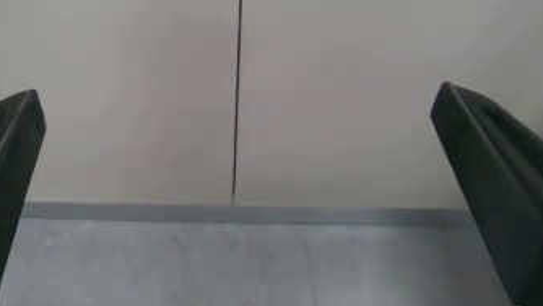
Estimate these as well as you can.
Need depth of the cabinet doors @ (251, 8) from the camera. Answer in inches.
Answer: Approx. 20.8 in
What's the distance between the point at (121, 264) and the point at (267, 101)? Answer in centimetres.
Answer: Approx. 37.0 cm
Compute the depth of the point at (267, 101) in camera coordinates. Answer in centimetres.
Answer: Approx. 62.3 cm
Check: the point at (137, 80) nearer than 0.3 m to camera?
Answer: No
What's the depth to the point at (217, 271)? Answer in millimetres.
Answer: Approx. 814 mm
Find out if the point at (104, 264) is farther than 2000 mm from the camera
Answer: No
